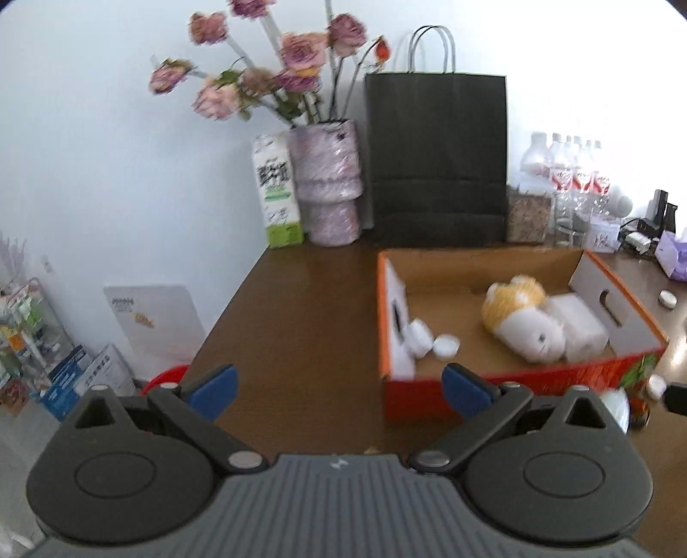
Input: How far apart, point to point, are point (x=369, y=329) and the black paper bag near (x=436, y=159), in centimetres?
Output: roughly 32.9 cm
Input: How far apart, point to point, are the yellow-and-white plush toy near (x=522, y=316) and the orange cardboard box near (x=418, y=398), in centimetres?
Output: roughly 16.3 cm
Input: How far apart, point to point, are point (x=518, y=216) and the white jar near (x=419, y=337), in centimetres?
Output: roughly 38.4 cm
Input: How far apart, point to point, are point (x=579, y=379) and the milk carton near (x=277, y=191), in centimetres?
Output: roughly 57.9 cm
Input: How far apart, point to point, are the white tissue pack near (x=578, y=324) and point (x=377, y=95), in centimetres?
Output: roughly 46.8 cm
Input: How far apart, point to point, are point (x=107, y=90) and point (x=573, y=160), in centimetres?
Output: roughly 117.8 cm
